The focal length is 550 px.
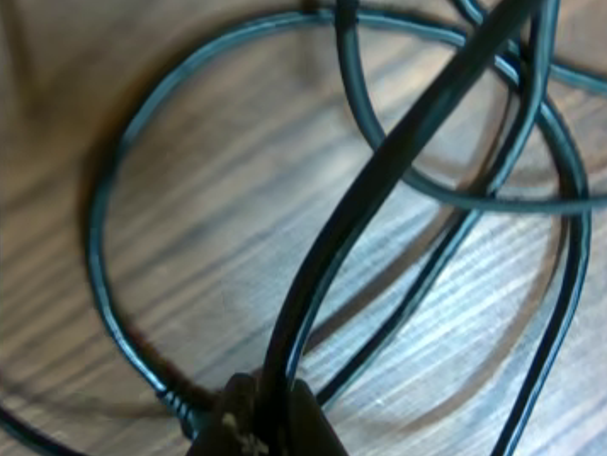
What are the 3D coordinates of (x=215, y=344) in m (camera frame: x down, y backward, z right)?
(0.031, -0.149, -0.024)

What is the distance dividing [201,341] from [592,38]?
123 mm

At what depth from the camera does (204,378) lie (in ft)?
0.503

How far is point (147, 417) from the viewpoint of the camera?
0.509 feet

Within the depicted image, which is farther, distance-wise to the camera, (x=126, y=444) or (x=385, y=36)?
(x=126, y=444)

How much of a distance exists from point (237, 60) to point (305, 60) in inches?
0.60

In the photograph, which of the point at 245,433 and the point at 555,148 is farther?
the point at 555,148

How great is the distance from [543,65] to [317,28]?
54 millimetres

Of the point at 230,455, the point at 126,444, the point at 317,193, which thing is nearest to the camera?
the point at 230,455

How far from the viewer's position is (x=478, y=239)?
0.150 m

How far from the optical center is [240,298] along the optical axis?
0.145m

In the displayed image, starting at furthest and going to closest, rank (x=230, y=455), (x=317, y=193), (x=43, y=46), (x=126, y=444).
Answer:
(x=126, y=444), (x=317, y=193), (x=43, y=46), (x=230, y=455)

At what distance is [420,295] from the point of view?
154 mm

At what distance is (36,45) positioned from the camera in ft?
0.371

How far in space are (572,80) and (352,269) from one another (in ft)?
0.232

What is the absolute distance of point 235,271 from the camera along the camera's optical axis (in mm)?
142

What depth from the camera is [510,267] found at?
156mm

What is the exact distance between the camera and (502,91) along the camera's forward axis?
134 millimetres

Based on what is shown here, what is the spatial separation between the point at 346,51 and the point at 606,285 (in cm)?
10.4

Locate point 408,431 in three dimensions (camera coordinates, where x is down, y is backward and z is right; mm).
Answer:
(62, -173, 32)

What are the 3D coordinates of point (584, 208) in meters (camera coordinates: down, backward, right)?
(-0.005, -0.149, 0.074)

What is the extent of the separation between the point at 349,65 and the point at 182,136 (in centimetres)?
4.1

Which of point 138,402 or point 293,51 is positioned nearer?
point 293,51
